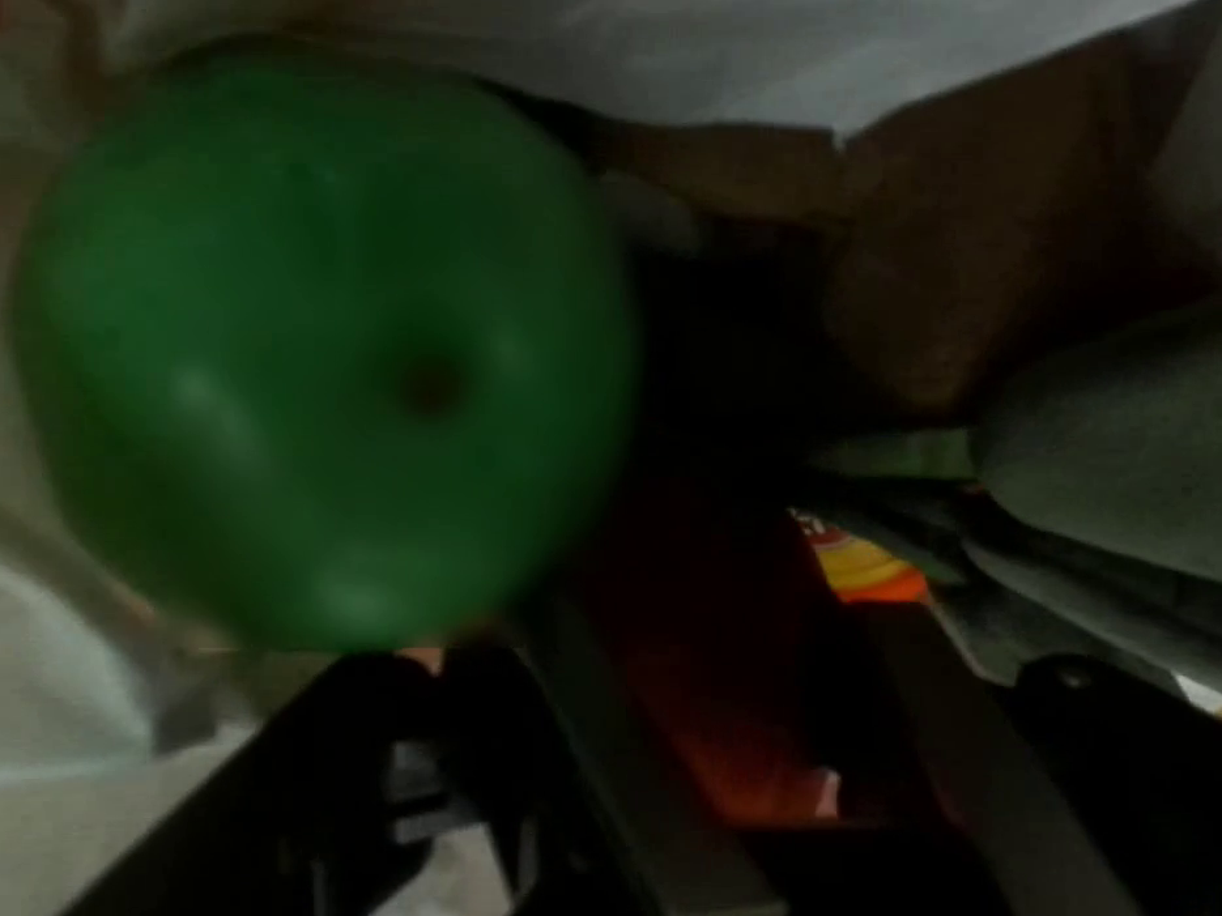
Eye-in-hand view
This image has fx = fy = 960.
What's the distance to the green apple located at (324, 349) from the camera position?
Somewhere near 10.4 centimetres.
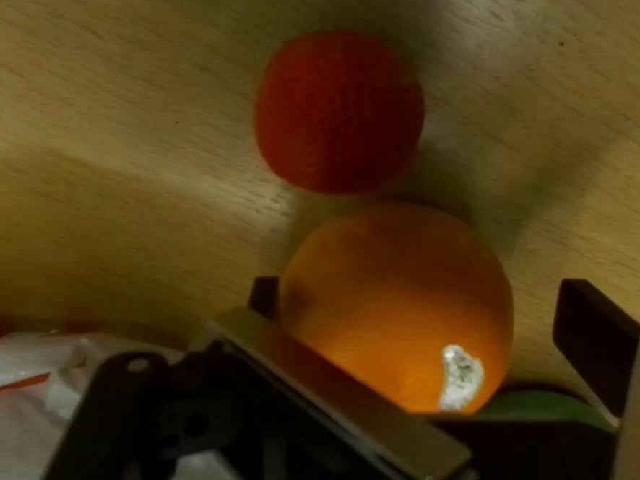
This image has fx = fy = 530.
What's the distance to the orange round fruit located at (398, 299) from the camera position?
Somewhere near 14.2 centimetres.
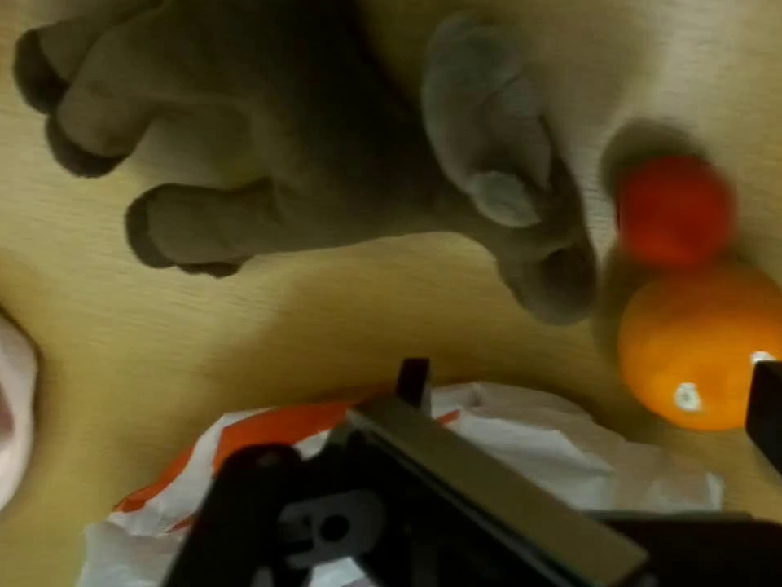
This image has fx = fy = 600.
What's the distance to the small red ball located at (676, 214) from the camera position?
Somewhere near 21.9 centimetres.
